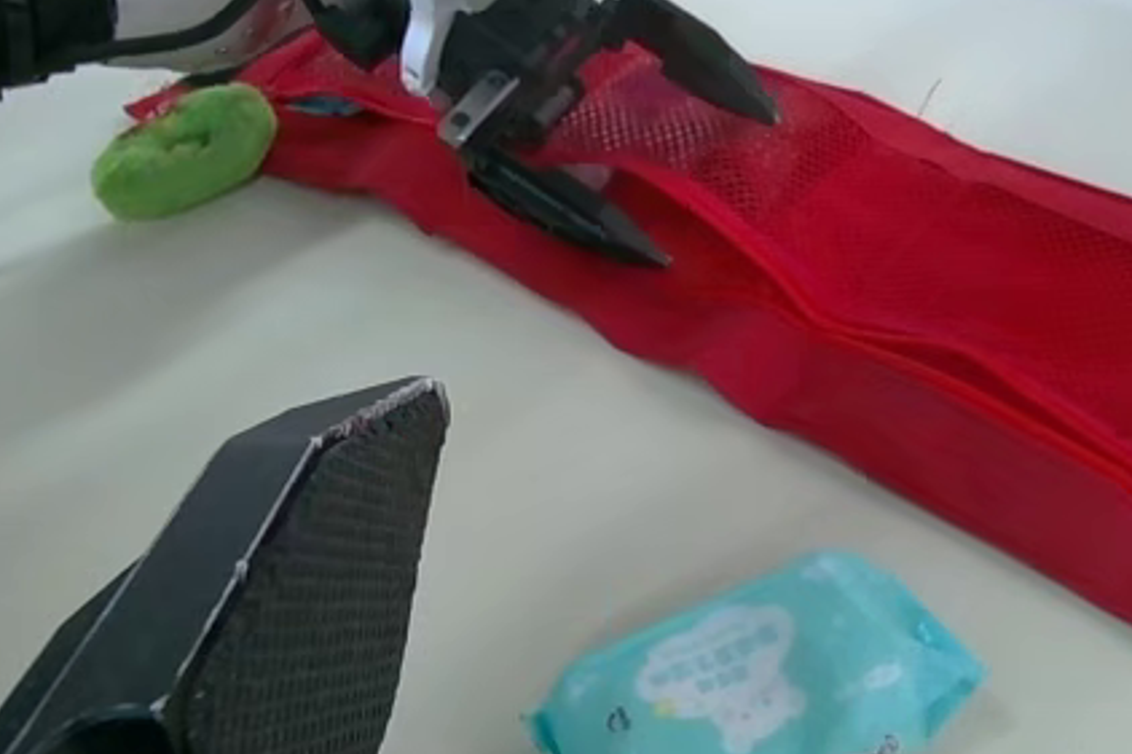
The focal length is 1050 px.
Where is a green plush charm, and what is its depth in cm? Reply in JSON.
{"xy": [199, 151], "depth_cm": 40.7}
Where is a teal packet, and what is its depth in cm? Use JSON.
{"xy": [773, 696], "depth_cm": 23.7}
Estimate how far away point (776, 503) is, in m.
0.30
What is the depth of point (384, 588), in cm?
8.5
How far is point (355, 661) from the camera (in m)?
0.08
